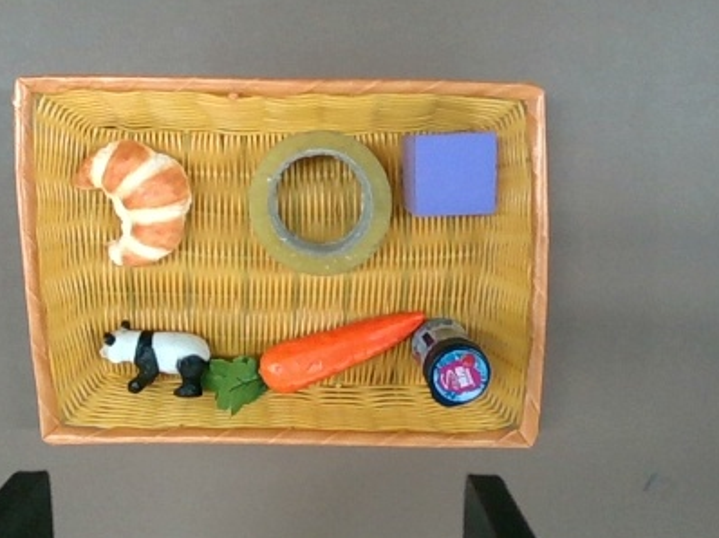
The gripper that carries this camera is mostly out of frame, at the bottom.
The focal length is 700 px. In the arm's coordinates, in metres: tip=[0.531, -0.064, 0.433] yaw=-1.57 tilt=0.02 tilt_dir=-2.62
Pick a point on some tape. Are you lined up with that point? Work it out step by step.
Tape: at (309, 257)
Going straight down, the gripper lands at: (285, 270)
Error right in the picture ≈ 0.020 m
Error up in the picture ≈ 0.016 m
Picture right, in the arm's axes = (cos(yaw), sin(yaw)) = (cos(-1.57), sin(-1.57)) = (0.001, -1.000)
Picture up, in the arm's axes = (-sin(yaw), cos(yaw)) = (1.000, 0.001)
Move = error right · picture right + error up · picture up = 0.020 · (0.001, -1.000) + 0.016 · (1.000, 0.001) = (0.016, -0.020) m
Goal = tip + move = (0.531, -0.064) + (0.016, -0.020) = (0.547, -0.084) m
Length of the move = √(0.016² + (-0.020)²) = 0.026 m
Lined up (within 0.02 m)? 0.026 ≥ 0.02, so no
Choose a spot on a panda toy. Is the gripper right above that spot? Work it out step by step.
Panda toy: at (158, 352)
Going straight down, the gripper lands at: (285, 270)
Error right in the picture ≈ -0.105 m
Error up in the picture ≈ -0.062 m
Picture right, in the arm's axes = (cos(yaw), sin(yaw)) = (cos(-1.57), sin(-1.57)) = (0.001, -1.000)
Picture up, in the arm's axes = (-sin(yaw), cos(yaw)) = (1.000, 0.001)
Move = error right · picture right + error up · picture up = -0.105 · (0.001, -1.000) + (-0.062) · (1.000, 0.001) = (-0.062, 0.105) m
Goal = tip + move = (0.531, -0.064) + (-0.062, 0.105) = (0.469, 0.041) m
Length of the move = √((-0.062)² + 0.105²) = 0.122 m
Lined up (within 0.02 m)? 0.122 ≥ 0.02, so no
